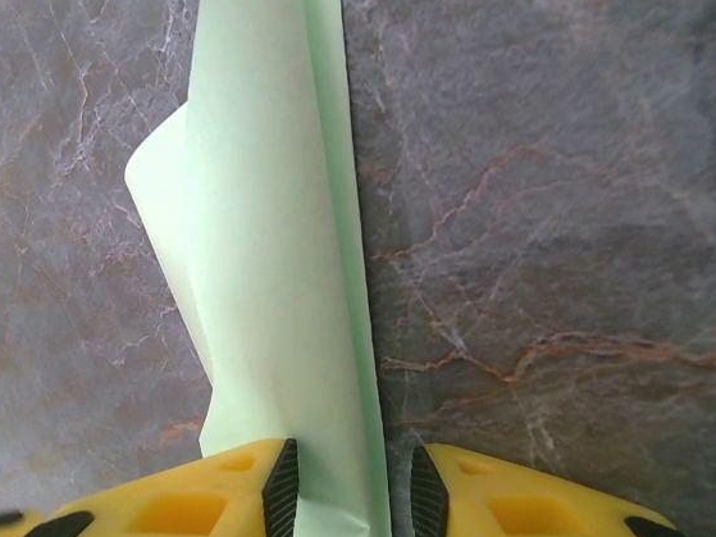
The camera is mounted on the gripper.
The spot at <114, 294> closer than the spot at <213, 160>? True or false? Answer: false
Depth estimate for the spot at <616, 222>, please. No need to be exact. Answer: 60 mm
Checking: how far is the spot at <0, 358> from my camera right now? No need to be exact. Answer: 272 mm
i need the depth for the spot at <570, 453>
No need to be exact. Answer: 72 mm
